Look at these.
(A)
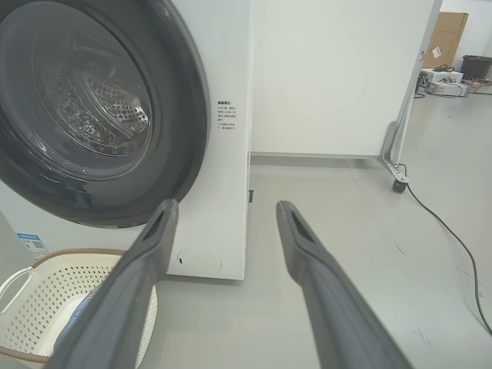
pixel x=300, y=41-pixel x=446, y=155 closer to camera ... Pixel x=300, y=41
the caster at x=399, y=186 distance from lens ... 101.6 cm
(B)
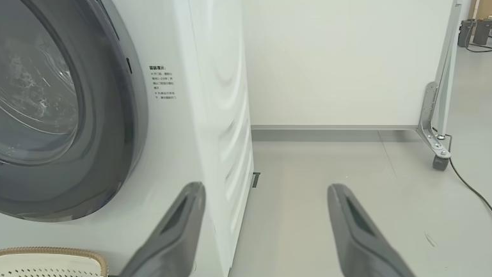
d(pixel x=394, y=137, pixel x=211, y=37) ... 88.9 cm
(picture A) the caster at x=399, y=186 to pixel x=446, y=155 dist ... 53.9 cm
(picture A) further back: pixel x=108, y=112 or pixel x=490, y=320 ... Pixel x=490, y=320
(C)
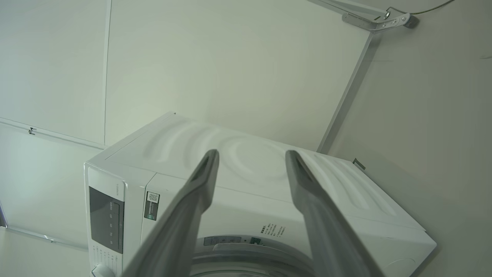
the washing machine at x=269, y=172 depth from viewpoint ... 52.8 cm
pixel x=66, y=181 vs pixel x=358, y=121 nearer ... Pixel x=358, y=121
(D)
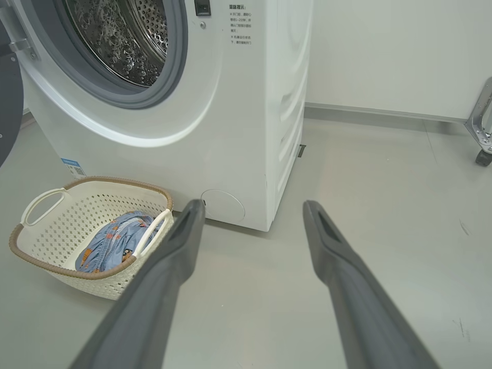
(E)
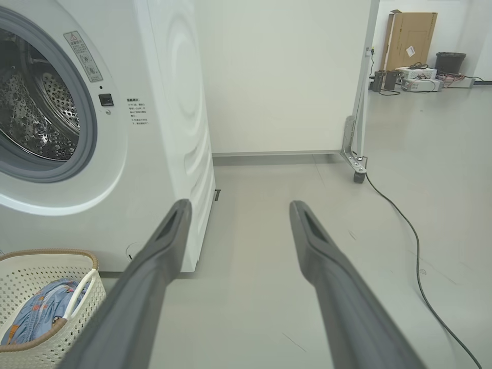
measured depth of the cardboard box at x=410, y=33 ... 256.8 cm
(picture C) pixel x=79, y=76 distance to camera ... 79.6 cm
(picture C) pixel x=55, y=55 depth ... 76.3 cm
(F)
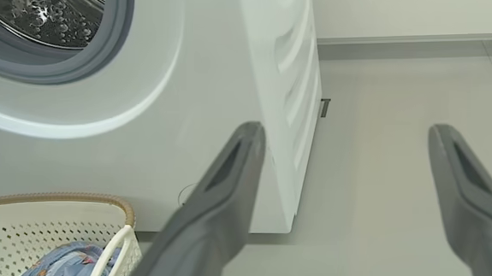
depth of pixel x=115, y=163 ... 63.4 cm
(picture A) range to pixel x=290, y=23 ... 86.2 cm
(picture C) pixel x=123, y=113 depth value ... 87.3 cm
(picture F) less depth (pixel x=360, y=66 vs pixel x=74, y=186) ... Pixel x=74, y=186
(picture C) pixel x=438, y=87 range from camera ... 52.6 cm
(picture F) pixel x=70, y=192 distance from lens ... 69.1 cm
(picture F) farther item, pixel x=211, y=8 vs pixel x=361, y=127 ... Pixel x=361, y=127
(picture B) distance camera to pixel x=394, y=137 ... 116.5 cm
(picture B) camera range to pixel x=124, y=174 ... 44.1 cm
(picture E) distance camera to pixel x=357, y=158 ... 110.9 cm
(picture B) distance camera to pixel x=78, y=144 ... 46.2 cm
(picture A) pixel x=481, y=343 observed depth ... 53.1 cm
